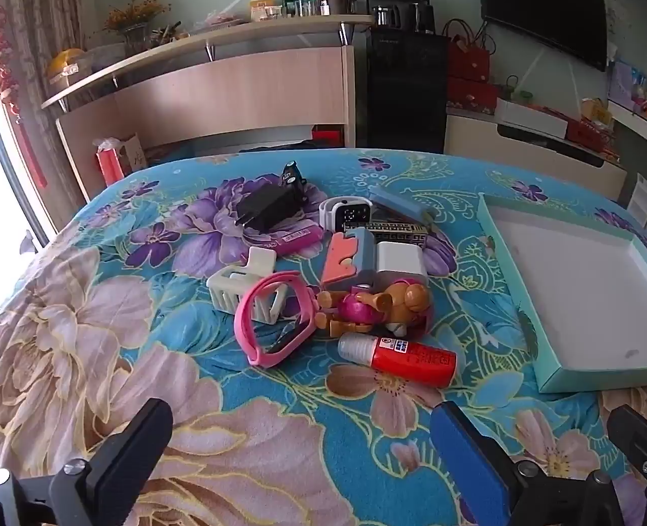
How far away does the spot at (460, 210) sit from the point where this was shot (millimetres)?
350 mm
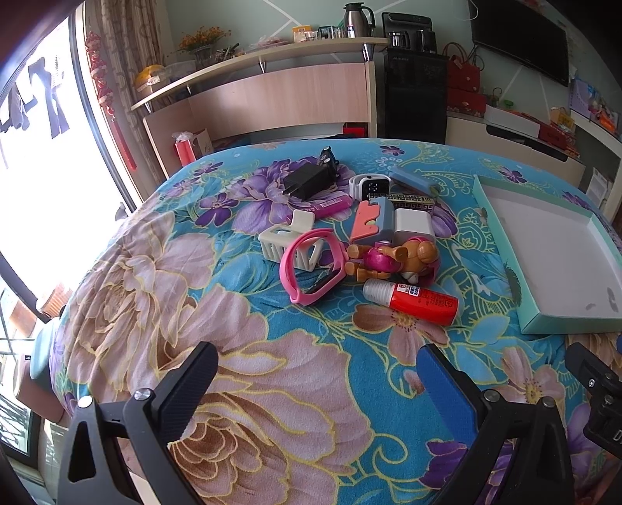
How far away does the spot at (422, 180) sit from the point where this was shot (millimetres)?
257 mm
